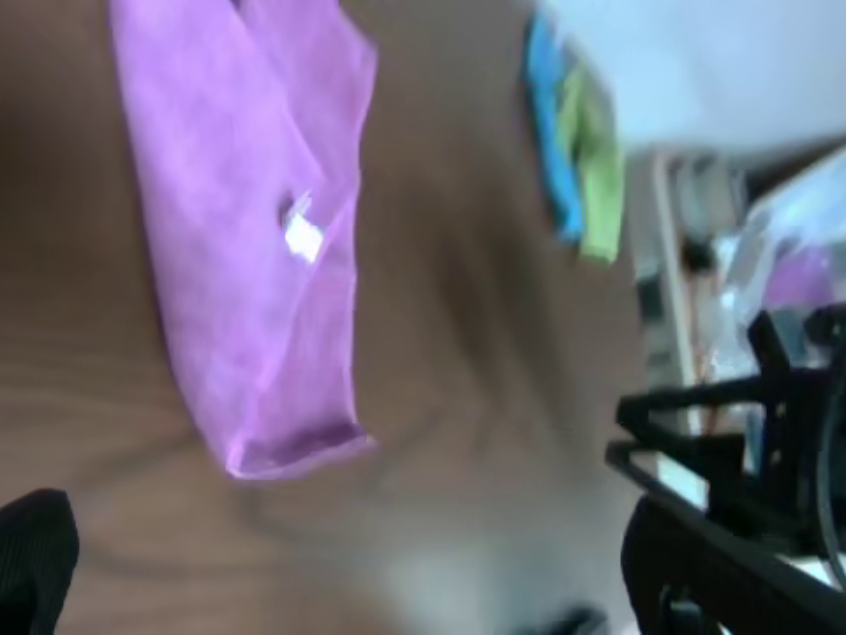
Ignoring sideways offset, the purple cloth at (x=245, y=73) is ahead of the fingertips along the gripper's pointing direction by 0.265 meters.
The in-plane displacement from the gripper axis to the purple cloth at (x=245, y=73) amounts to 0.053 meters left and 0.056 meters up.
